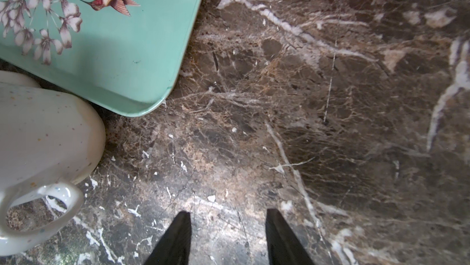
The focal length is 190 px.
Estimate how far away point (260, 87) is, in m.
0.159
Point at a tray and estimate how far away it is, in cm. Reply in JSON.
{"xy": [116, 64], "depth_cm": 19.7}
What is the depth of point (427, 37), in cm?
13.0
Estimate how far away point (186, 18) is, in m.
0.177
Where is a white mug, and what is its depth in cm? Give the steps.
Position in the image: (30, 136)
Endpoints: (29, 86), (29, 248)
Span in pixels = 248 - 86 = 162 px
Physical span ≈ 10.8 cm
Distance = focal length · physical span / span in pixels = 190 · 10.8 / 162 = 12.7 cm
